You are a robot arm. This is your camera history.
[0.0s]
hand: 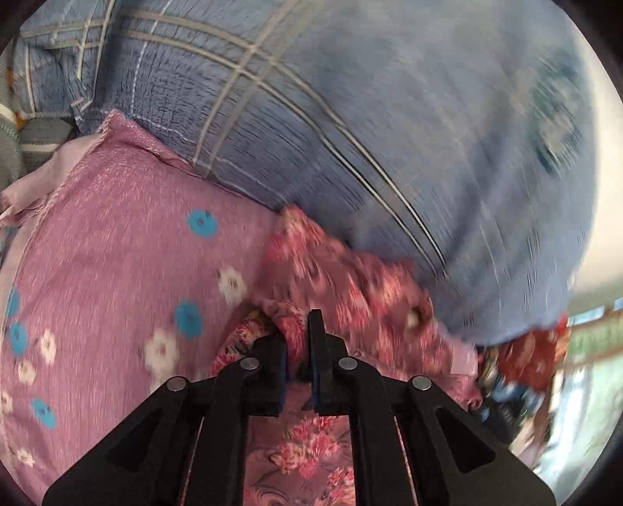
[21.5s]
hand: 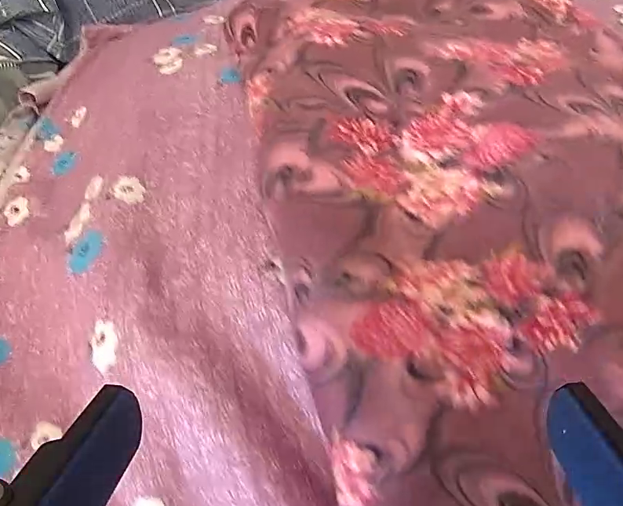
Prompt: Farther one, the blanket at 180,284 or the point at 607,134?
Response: Out of the blanket at 180,284 and the point at 607,134, the one further from the camera is the blanket at 180,284.

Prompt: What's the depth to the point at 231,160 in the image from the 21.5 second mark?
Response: Relative to the camera, the point at 231,160 in the image from the 21.5 second mark sits at a depth of 25.4 cm.

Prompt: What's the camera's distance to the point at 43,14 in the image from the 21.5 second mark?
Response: In camera coordinates, the point at 43,14 in the image from the 21.5 second mark has a depth of 43.6 cm.

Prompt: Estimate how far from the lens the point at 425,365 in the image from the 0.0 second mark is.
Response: The distance from the camera to the point at 425,365 in the image from the 0.0 second mark comes out to 23.9 cm.

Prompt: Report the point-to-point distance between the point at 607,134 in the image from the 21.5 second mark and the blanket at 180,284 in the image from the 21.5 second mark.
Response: The vector from the point at 607,134 in the image from the 21.5 second mark to the blanket at 180,284 in the image from the 21.5 second mark has a length of 19.7 cm.

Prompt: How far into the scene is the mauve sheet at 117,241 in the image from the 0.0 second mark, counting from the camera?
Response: The mauve sheet at 117,241 in the image from the 0.0 second mark has a depth from the camera of 12.5 cm.

